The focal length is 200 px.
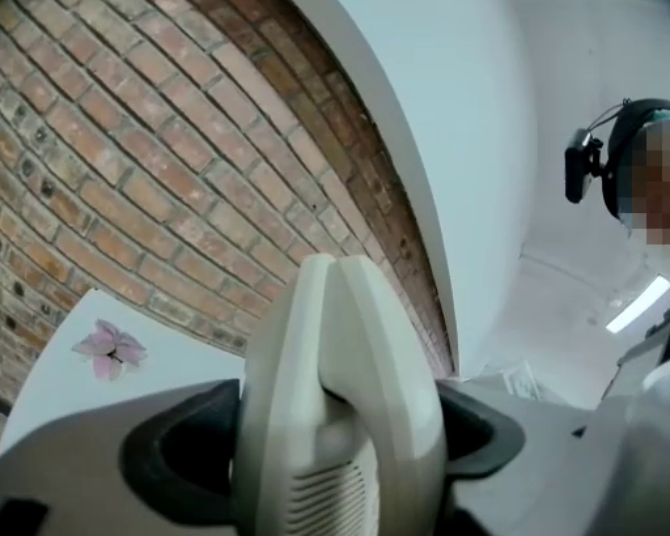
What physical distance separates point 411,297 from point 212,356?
82.2 cm

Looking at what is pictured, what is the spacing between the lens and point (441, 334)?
1391 millimetres

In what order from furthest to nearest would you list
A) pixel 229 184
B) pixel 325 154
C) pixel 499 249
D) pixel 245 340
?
1. pixel 499 249
2. pixel 245 340
3. pixel 325 154
4. pixel 229 184

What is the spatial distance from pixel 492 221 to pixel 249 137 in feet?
3.479

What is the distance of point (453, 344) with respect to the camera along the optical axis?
4.841 ft

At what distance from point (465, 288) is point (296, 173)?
3.113 feet

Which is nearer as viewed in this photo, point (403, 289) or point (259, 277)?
point (259, 277)

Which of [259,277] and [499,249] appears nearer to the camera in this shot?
[259,277]

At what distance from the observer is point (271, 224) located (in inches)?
16.88

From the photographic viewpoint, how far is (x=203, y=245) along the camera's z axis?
36.0cm

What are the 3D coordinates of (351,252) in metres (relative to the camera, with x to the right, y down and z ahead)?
(0.049, -0.045, 0.587)

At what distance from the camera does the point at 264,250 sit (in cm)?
44.0

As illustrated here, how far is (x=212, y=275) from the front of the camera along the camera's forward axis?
0.389 meters

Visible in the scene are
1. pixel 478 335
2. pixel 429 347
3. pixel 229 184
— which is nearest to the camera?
pixel 229 184

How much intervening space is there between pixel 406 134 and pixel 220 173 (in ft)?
1.301

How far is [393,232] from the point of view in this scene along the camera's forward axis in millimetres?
655

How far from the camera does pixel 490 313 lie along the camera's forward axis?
1.726 metres

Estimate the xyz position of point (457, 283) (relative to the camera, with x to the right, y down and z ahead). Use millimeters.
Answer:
(551, 60, 809)

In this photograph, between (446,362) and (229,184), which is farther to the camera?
(446,362)

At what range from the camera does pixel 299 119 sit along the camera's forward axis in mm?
375

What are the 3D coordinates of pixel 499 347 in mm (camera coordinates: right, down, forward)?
(2735, 1250, 2564)

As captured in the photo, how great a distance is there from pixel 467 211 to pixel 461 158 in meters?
0.201

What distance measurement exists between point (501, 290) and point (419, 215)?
1.861 m
